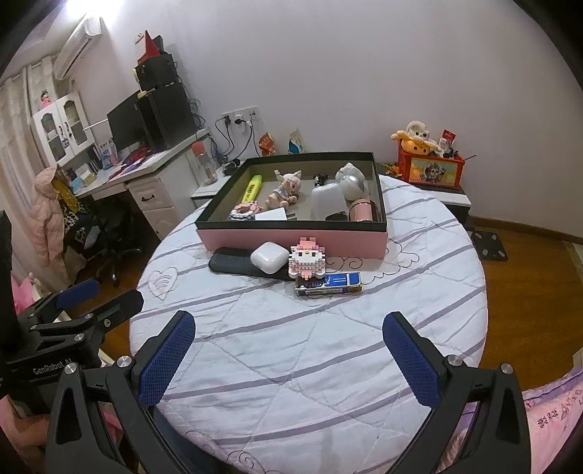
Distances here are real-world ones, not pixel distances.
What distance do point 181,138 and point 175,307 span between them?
1.170 metres

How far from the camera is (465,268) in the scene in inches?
9.44

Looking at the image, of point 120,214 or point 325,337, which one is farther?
point 120,214

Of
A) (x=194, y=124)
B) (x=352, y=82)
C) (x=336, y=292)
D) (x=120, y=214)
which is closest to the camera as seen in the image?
(x=336, y=292)

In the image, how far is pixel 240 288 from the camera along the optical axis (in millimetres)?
297

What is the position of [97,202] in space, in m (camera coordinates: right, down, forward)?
(-1.683, -0.427, 1.429)

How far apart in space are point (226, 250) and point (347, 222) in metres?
0.188

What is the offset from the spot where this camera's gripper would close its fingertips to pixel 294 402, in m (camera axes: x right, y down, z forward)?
(0.006, 0.109, 0.050)

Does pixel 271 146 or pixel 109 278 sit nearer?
pixel 271 146

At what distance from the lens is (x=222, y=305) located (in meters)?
0.280

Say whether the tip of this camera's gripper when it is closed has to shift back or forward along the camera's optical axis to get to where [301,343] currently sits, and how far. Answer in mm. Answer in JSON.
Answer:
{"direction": "forward", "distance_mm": 97}

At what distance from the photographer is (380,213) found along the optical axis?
300 mm

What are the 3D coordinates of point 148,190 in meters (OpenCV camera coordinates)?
(-0.744, -0.322, 1.006)

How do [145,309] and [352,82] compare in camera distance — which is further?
[352,82]

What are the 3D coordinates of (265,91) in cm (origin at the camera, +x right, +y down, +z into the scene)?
(-12.1, -88.6, 102.2)

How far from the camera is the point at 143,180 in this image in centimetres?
96.7

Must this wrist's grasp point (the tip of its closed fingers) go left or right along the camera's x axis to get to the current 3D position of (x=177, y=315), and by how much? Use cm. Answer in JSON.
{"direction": "left", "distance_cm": 5.4}

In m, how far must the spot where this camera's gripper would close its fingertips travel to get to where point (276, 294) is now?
0.152

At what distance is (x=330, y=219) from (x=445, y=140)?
3.469 feet

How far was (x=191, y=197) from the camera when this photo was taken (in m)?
1.196

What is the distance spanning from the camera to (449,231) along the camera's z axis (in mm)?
290

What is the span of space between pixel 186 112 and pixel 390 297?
141.5 centimetres

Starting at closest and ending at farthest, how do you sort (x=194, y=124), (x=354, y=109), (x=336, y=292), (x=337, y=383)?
(x=337, y=383) → (x=336, y=292) → (x=354, y=109) → (x=194, y=124)

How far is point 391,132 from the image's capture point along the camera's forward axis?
3.301ft

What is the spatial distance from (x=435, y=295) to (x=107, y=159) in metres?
2.509

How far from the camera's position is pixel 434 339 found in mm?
190

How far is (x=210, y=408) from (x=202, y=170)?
1238 millimetres
